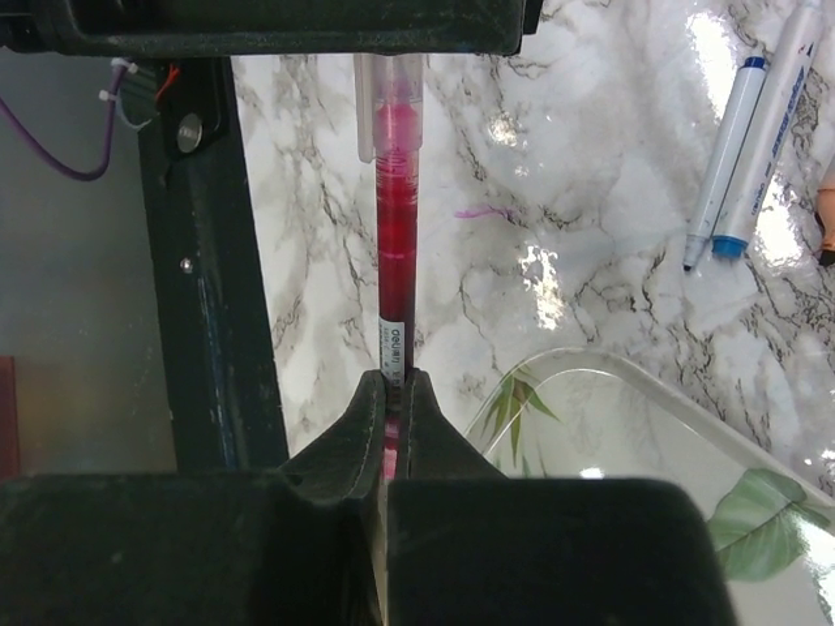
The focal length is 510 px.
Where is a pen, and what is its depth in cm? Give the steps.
Position in the image: (749, 78)
Endpoints: (686, 270), (757, 56)
Size in the image = √((757 - 686)² + (270 - 56)²) = 225 px
Physical size ≈ 8.6 cm
Distance from the camera = focal length × physical size / size in the image = 510 × 8.6 / 225 = 19.5 cm
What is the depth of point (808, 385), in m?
0.192
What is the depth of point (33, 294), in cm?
54.0
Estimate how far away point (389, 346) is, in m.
0.139
